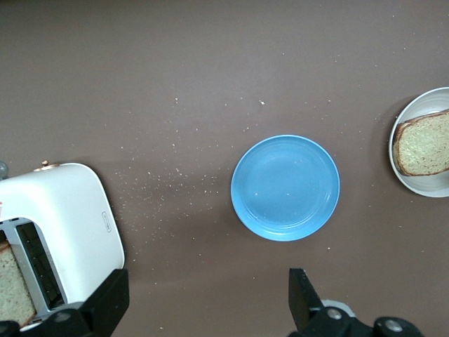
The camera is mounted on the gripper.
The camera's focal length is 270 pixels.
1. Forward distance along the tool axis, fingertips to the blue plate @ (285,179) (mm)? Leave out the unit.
346
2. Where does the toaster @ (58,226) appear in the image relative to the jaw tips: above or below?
above
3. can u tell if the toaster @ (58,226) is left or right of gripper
left
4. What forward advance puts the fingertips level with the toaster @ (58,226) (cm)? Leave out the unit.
19.4
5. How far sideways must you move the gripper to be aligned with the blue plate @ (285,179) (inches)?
right: 4.7
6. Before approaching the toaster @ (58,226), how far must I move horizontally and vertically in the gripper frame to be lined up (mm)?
left: 215, then down: 28
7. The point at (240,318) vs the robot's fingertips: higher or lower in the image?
lower
